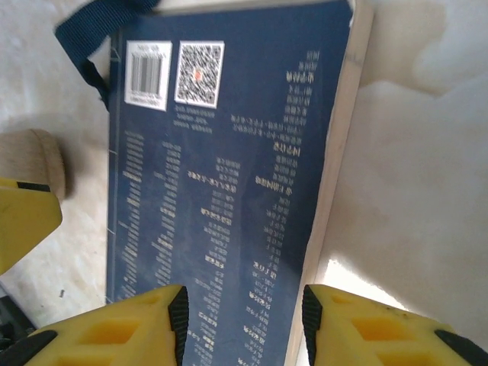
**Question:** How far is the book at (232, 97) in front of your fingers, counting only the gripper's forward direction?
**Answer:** 0.048 meters from the fingertips.

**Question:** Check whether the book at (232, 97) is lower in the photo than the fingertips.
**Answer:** No.

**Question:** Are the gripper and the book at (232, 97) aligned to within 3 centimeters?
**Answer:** no

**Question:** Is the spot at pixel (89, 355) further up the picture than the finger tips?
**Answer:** No.

